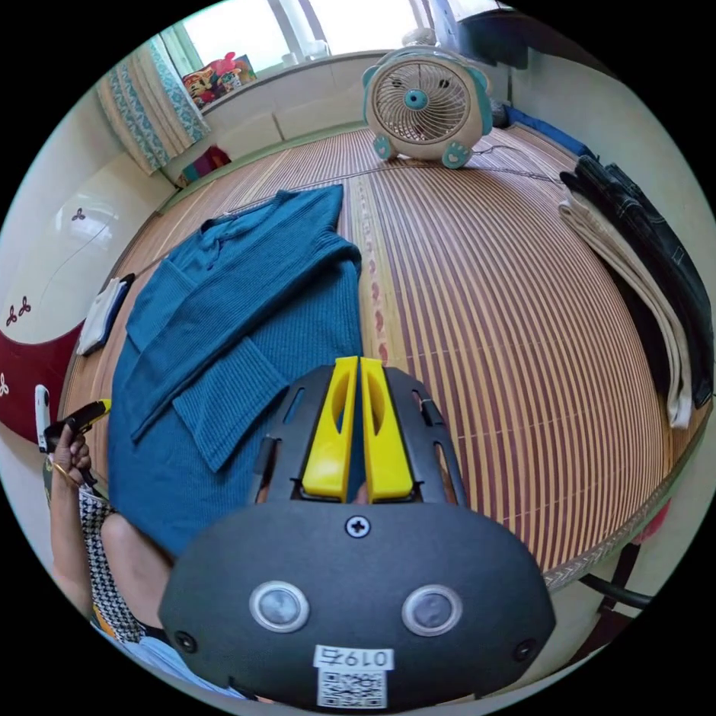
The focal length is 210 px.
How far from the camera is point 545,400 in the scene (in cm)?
24.2

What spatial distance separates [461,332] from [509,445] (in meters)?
0.183

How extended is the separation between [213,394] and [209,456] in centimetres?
12.1

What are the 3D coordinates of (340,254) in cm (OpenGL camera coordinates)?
(-3.4, 20.1, -38.4)

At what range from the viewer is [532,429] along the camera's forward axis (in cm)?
23.3

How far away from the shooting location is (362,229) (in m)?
0.457

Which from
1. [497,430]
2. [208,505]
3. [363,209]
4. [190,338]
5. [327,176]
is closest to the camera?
[497,430]

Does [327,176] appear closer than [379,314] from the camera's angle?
No

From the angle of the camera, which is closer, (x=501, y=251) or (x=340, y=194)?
(x=501, y=251)

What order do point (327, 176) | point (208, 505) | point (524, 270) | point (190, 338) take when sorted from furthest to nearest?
point (327, 176) → point (190, 338) → point (524, 270) → point (208, 505)

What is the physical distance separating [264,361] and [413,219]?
457 millimetres

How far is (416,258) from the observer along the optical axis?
387 mm

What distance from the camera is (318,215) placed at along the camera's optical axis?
0.486 metres

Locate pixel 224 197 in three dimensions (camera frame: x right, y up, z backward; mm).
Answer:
(-771, 926, -879)

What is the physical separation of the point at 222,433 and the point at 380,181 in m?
0.816

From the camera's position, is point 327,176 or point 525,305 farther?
point 327,176

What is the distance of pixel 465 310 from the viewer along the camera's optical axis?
0.324 m

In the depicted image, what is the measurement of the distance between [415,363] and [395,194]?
1.699ft

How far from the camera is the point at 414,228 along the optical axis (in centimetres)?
42.7

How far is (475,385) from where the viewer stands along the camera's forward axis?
27.7cm

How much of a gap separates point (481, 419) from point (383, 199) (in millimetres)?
590

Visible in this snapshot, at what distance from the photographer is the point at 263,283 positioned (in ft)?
1.411

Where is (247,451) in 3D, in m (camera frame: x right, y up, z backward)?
(-0.187, -0.156, -0.310)
